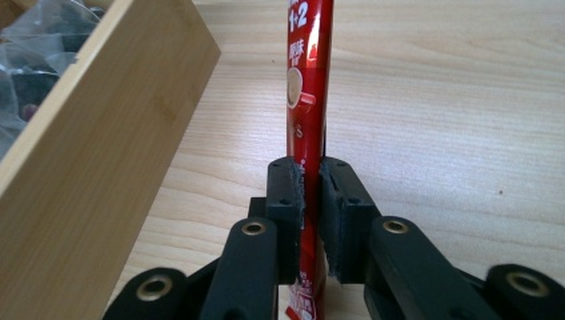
Estimate the real-world distance between point column 19, row 95 and the box wall at column 100, row 148. Tell me briefly.
Answer:
Roughly 1.9 inches.
I'm trying to figure out if the red sachet at column 307, row 94 or the box wall at column 100, row 148 is closer to the camera. Which? Answer in a sentence.
Answer:
It's the red sachet.
Which has the larger distance to the camera, point column 156, row 218 or point column 507, row 114? Answer in a sentence.
Answer:
Point column 156, row 218 is further.
Camera distance of point column 19, row 95? Answer in a sentence.
Answer:
It's roughly 5.6 inches from the lens.
The red sachet at column 307, row 94 from point column 417, row 292, distance? Tell me briefly.
Answer:
Roughly 2.3 inches.
In three-dimensional space, how far apart are point column 472, row 154 and point column 489, row 146? Tell me briefly.
Answer:
Around 0.4 inches, point to point.
Which one is deeper in the image, point column 472, row 154 or point column 417, row 292? Answer in a sentence.
Answer:
Point column 472, row 154 is more distant.
Does point column 553, row 200 sit beyond the 2 inches mark from the camera?
Answer:
Yep
